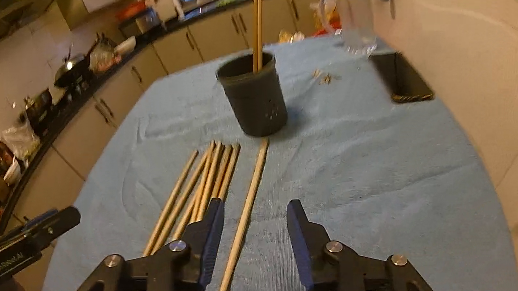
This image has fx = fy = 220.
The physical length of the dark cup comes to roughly 12.2 centimeters.
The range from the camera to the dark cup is 26.9 centimeters.
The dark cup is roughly 7.0 centimeters across.
